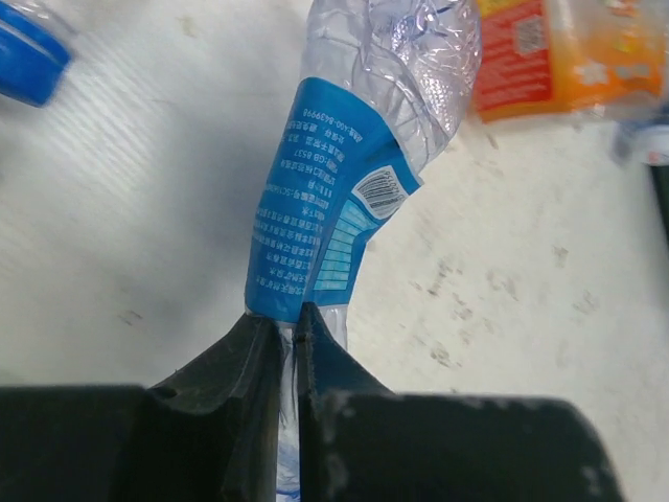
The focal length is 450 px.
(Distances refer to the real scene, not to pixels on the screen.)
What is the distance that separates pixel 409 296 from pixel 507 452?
24.4 centimetres

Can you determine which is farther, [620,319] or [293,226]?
[620,319]

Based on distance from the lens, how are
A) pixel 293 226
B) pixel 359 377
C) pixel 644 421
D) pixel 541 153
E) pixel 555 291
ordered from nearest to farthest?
1. pixel 359 377
2. pixel 293 226
3. pixel 541 153
4. pixel 555 291
5. pixel 644 421

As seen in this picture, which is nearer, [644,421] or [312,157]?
[312,157]

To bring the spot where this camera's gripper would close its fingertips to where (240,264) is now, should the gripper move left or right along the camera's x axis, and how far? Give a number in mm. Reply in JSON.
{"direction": "left", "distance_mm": 28}

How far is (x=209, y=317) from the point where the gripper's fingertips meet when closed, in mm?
71

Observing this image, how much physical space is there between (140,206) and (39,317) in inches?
2.25

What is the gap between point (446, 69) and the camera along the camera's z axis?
14.1 centimetres

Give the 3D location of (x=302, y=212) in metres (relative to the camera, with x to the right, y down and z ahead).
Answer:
(-0.008, -0.010, 0.117)

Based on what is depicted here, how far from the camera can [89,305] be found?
0.571ft

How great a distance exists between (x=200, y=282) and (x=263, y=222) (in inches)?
3.64

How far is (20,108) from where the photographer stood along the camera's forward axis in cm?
14.9

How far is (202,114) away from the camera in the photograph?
185 millimetres

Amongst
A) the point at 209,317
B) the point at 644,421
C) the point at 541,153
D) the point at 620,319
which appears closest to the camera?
the point at 209,317

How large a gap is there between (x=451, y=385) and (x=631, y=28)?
225 millimetres

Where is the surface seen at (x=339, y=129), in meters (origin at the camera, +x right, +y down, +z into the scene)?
(0.001, -0.032, 0.119)

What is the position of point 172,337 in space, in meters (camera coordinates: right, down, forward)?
(-0.072, 0.038, 0.196)

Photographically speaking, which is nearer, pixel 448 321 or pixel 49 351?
pixel 49 351

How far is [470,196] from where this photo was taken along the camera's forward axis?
0.287 m

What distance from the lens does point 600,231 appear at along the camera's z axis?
38.4 centimetres

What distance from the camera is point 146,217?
7.10 inches

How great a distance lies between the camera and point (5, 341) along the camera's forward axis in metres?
0.159

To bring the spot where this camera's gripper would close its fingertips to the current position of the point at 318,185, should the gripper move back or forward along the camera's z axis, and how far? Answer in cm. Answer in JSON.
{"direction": "back", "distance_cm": 3.1}

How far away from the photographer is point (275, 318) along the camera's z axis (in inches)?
4.65

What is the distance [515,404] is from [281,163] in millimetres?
95

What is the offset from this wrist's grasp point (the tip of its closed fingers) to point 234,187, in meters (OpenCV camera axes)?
(-0.029, -0.047, 0.051)

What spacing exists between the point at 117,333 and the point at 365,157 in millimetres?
127
